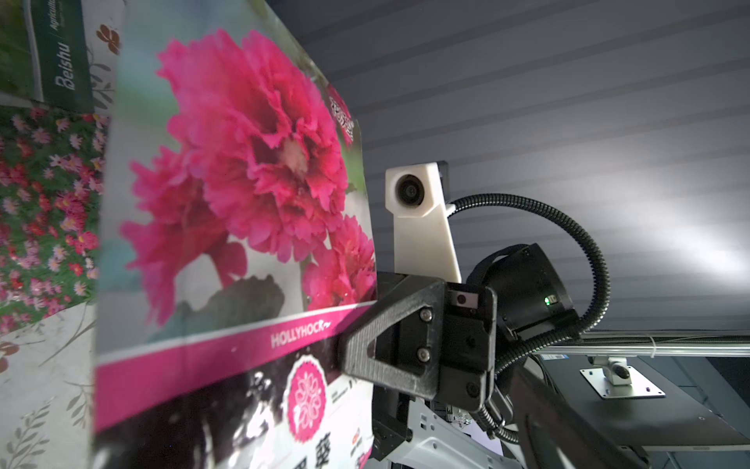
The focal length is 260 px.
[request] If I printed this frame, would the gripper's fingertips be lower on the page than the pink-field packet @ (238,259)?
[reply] yes
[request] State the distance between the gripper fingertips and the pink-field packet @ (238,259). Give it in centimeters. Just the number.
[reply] 6.2
